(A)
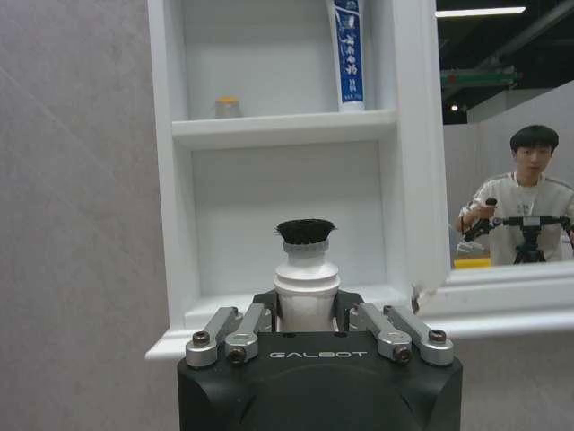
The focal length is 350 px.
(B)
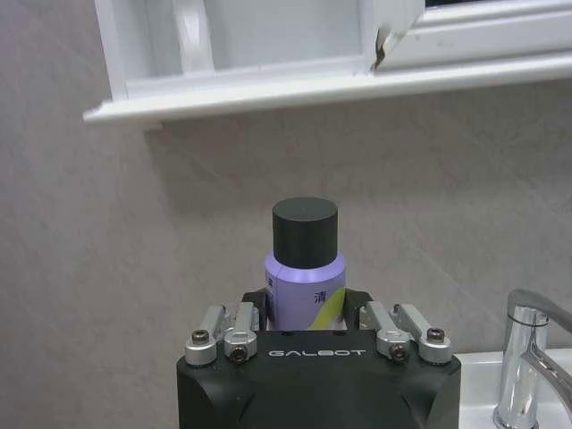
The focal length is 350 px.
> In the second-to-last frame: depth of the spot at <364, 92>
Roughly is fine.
The depth is 19 inches.
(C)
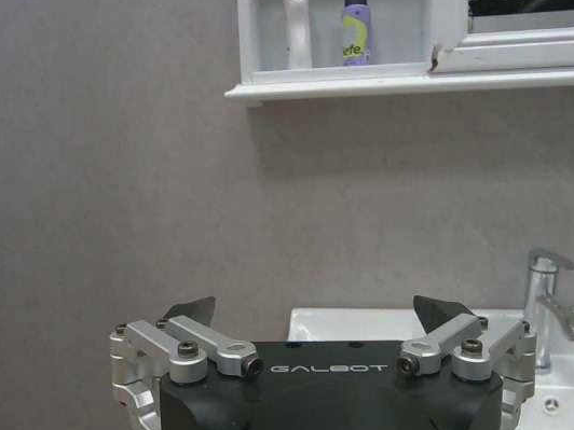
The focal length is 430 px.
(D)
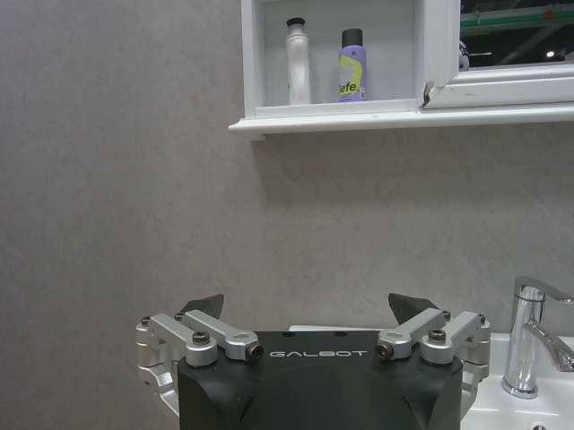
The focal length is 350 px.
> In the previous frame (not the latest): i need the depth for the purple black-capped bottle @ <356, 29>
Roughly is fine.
23 inches, roughly.
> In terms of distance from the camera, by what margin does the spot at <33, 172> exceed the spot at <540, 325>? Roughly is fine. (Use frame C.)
About 5 inches further away.
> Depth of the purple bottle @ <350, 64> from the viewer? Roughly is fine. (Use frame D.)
The depth is 21 inches.
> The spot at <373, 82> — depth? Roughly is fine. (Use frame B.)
Depth: 13 inches.
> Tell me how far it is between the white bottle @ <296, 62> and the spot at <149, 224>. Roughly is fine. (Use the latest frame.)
Just about 16 inches.
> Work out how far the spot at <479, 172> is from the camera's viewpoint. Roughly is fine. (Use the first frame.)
The depth is 17 inches.
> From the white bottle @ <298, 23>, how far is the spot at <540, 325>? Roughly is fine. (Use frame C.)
It comes to 23 inches.
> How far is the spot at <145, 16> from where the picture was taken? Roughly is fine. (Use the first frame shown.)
That's 19 inches.
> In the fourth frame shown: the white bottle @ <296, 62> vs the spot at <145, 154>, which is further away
The spot at <145, 154> is more distant.
